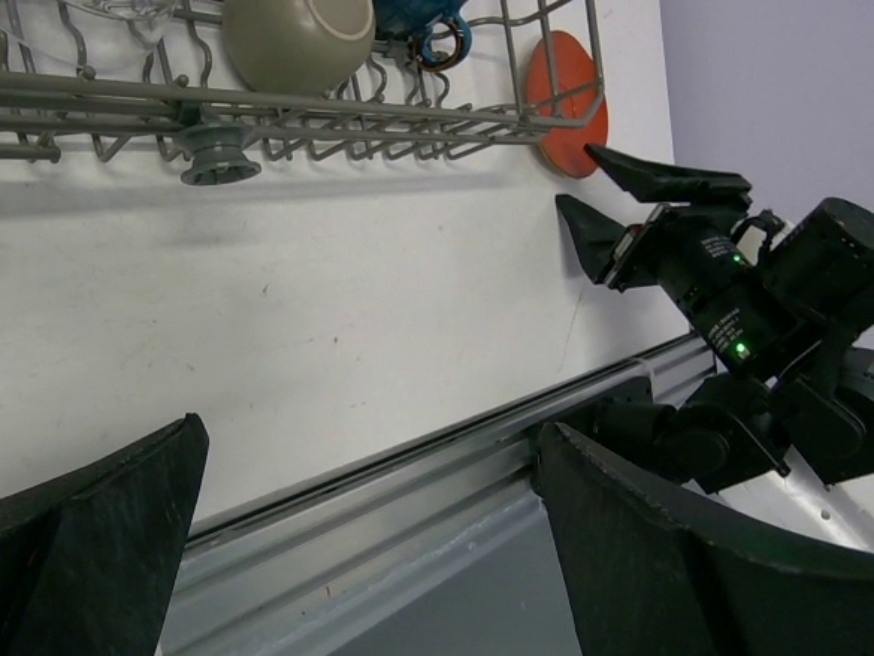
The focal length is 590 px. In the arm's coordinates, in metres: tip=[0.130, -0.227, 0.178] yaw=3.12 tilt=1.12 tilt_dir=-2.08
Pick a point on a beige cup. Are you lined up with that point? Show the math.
Beige cup: pixel (287, 45)
Where the gripper would land, going straight down: (134, 407)
Error right in the picture ≈ 0.046 m
Error up in the picture ≈ 0.169 m
Picture right, in the arm's axes = (cos(yaw), sin(yaw)) = (cos(3.12), sin(3.12)) = (-1.000, 0.022)
Picture up, in the arm's axes = (-sin(yaw), cos(yaw)) = (-0.022, -1.000)
Move = error right × picture right + error up × picture up = 0.046 × (-1.000, 0.022) + 0.169 × (-0.022, -1.000) = (-0.050, -0.168) m
Target = tip + move = (0.130, -0.227) + (-0.050, -0.168) = (0.080, -0.395) m
Length of the move = √((-0.050)² + (-0.168)²) = 0.175 m
Lined up (within 0.02 m)? 0.175 ≥ 0.02, so no
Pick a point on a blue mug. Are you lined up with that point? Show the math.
Blue mug: pixel (417, 26)
Where the gripper would land, going straight down: (134, 407)
Error right in the picture ≈ 0.141 m
Error up in the picture ≈ 0.224 m
Picture right, in the arm's axes = (cos(yaw), sin(yaw)) = (cos(3.12), sin(3.12)) = (-1.000, 0.022)
Picture up, in the arm's axes = (-sin(yaw), cos(yaw)) = (-0.022, -1.000)
Move = error right × picture right + error up × picture up = 0.141 × (-1.000, 0.022) + 0.224 × (-0.022, -1.000) = (-0.146, -0.221) m
Target = tip + move = (0.130, -0.227) + (-0.146, -0.221) = (-0.016, -0.448) m
Length of the move = √((-0.146)² + (-0.221)²) = 0.265 m
Lined up (within 0.02 m)? 0.265 ≥ 0.02, so no
